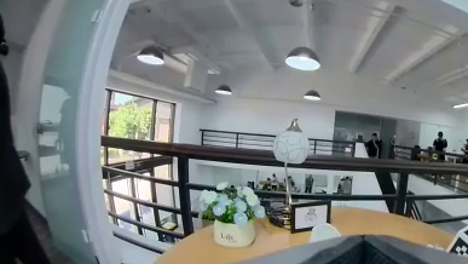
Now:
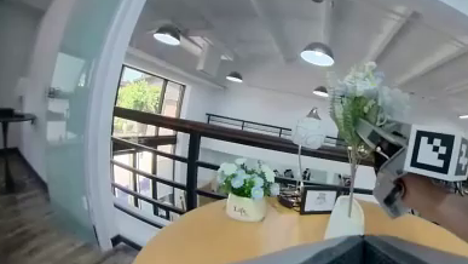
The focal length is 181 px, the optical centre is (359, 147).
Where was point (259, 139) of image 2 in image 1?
[247, 156]
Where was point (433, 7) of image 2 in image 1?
[416, 0]
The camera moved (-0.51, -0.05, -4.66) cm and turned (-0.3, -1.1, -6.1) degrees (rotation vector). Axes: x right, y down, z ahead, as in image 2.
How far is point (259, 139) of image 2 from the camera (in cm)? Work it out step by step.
Same point in image 1: (247, 156)
Lens distortion: too large to triangulate
Depth ≈ 91.6 cm
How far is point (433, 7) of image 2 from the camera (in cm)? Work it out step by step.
Same point in image 1: (416, 0)
Lens distortion: too large to triangulate
Depth ≈ 100.2 cm
